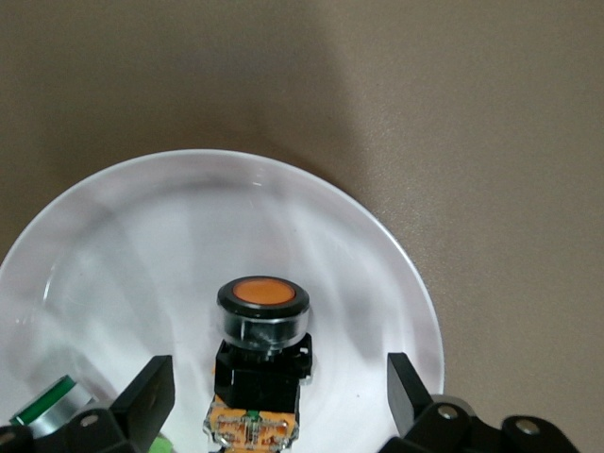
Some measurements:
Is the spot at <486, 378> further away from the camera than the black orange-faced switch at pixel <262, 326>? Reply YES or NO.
YES
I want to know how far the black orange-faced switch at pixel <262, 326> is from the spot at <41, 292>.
9.8 centimeters
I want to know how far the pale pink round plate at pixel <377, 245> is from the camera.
14.3 centimeters
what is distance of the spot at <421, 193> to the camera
15.1 centimeters
